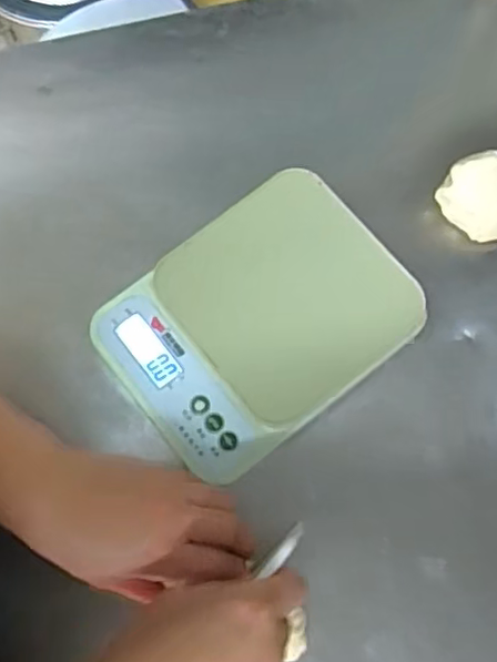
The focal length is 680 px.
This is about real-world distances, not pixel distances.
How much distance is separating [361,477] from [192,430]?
12.1 cm

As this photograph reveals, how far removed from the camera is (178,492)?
1.283 feet

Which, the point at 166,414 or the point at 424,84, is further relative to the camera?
the point at 424,84

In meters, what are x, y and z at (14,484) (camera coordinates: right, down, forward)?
(-0.124, 0.081, 0.354)

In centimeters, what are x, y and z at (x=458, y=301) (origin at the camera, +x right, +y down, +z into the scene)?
(15.1, -2.2, 49.5)

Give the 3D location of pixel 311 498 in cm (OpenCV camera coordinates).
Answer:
(4.2, 11.4, 46.3)

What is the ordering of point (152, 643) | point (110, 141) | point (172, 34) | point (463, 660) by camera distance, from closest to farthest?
1. point (152, 643)
2. point (463, 660)
3. point (172, 34)
4. point (110, 141)

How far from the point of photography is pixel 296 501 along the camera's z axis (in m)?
0.461

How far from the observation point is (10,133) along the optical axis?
587 mm

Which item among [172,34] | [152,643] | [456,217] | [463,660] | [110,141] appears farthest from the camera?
[110,141]

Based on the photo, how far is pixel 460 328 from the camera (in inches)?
19.33

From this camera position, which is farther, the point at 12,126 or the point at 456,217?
the point at 12,126

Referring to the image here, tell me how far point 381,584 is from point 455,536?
0.196ft

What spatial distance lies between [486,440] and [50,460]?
0.291 metres

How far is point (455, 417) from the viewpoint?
477 mm

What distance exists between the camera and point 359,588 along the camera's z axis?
445mm

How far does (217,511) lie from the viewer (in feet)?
1.295

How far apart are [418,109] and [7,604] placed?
54.0 centimetres

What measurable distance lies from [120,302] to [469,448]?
10.23 inches

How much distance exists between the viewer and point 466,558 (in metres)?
0.451

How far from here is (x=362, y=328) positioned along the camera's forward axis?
1.469 ft

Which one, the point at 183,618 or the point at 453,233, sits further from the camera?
the point at 453,233

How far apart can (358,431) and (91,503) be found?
0.639 ft
